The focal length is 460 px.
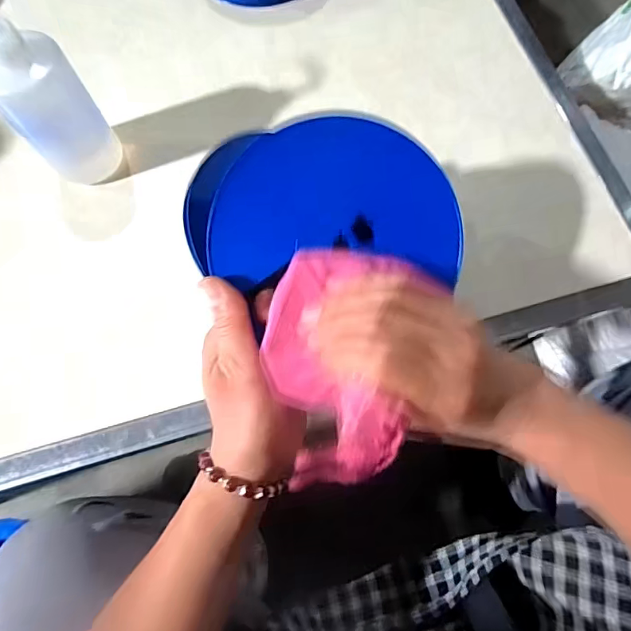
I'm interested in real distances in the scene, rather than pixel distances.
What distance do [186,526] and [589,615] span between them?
31.5 centimetres

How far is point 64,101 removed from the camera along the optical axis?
387 mm

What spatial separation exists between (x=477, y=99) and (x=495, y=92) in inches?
1.01

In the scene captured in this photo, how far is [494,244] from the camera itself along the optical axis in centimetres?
45.5

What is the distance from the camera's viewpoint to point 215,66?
1.688 ft

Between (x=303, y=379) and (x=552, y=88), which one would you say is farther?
(x=552, y=88)

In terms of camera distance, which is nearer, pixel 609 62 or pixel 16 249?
pixel 16 249

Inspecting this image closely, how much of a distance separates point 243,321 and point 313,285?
0.050 m

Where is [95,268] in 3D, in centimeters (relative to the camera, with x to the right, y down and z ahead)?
(-21.4, -4.9, 45.2)

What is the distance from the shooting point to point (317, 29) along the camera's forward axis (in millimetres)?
525

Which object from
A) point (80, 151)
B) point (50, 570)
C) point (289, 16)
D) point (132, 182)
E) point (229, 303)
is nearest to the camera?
point (229, 303)

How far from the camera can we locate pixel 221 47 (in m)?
0.526

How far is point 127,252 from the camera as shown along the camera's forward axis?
46.2cm

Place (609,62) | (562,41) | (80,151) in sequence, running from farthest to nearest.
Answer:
(562,41)
(609,62)
(80,151)

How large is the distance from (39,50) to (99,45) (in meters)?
0.202

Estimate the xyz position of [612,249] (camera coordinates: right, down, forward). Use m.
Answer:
(0.301, -0.068, 0.448)

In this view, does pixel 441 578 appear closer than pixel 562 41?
Yes

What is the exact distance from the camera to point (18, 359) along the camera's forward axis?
42.8 cm

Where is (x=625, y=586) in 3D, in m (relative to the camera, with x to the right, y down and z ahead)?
(0.237, 0.204, 0.366)

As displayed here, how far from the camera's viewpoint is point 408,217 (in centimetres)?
31.4

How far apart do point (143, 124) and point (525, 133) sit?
42.5 centimetres

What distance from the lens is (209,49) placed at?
1.719ft

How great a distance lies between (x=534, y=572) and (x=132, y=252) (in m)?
0.470
